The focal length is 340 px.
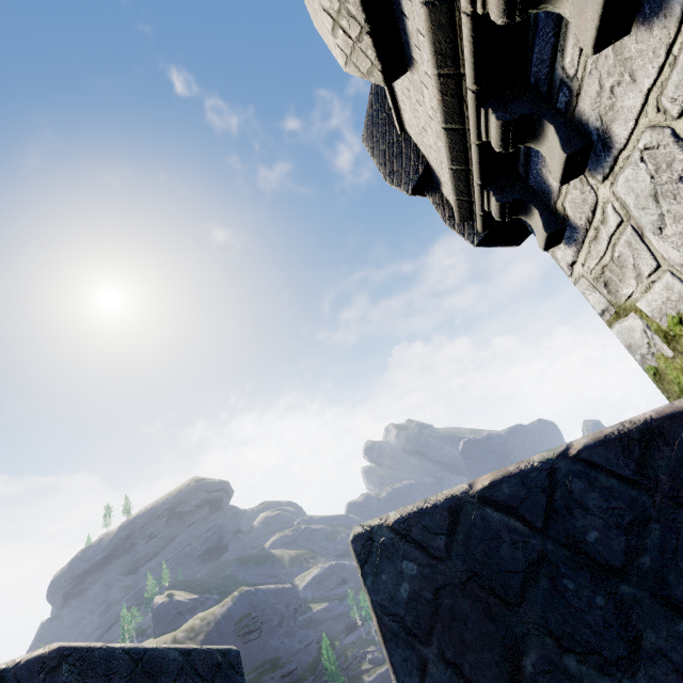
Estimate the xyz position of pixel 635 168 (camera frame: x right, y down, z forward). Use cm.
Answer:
(182, -107, 211)

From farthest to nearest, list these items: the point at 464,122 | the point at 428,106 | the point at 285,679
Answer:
the point at 285,679, the point at 428,106, the point at 464,122

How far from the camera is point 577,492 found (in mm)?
1032

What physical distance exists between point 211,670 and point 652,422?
2.90 metres

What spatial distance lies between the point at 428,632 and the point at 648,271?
280 centimetres

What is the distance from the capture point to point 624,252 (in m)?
2.62

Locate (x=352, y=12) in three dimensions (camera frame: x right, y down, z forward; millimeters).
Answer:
(103, -3016, 3129)

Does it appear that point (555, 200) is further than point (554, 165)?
Yes

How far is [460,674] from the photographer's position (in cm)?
102

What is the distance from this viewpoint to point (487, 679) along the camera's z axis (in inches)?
39.2

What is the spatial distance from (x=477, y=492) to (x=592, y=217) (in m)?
2.73

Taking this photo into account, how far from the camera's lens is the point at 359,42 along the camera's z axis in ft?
11.1

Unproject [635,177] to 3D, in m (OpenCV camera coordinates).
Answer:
(1.85, -1.03, 2.15)

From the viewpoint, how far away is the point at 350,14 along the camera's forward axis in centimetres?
317

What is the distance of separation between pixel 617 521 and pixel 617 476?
123 mm

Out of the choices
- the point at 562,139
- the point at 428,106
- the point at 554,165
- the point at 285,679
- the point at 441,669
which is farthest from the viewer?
the point at 285,679

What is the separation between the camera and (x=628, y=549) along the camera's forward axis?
3.13 ft

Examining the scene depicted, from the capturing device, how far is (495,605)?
104 cm

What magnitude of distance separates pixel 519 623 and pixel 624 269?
2819 millimetres

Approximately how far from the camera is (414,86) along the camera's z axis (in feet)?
12.1

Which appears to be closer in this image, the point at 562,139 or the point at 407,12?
the point at 562,139

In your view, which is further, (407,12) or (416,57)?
(416,57)

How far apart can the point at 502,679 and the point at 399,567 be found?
0.38 metres
